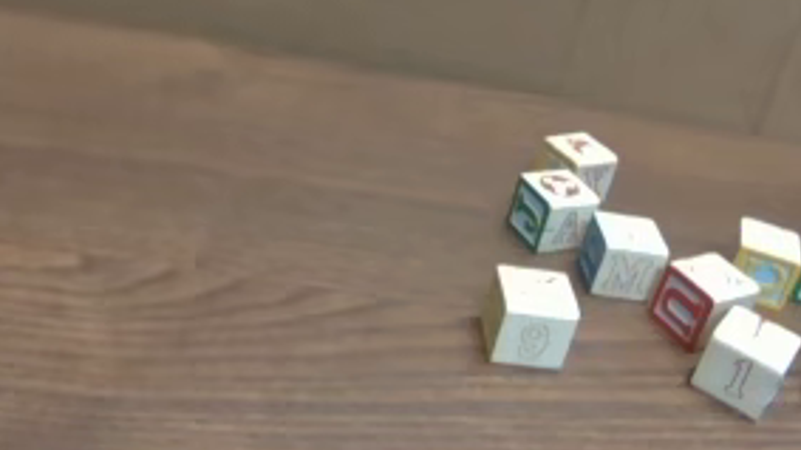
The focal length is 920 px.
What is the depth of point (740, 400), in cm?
37.6
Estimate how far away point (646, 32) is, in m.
0.609
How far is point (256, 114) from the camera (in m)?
0.528
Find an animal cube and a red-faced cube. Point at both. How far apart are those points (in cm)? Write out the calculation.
Animal cube: pixel (530, 309), depth ~ 36.2 cm
Red-faced cube: pixel (706, 287), depth ~ 39.8 cm
Gap in the image plane ~ 8.2 cm
Depth gap = 39.8 - 36.2 = 3.6 cm
Total distance = sqrt(gap in the image plane**2 + depth gap**2) = sqrt(8.2**2 + 3.6**2) = 9.0 cm
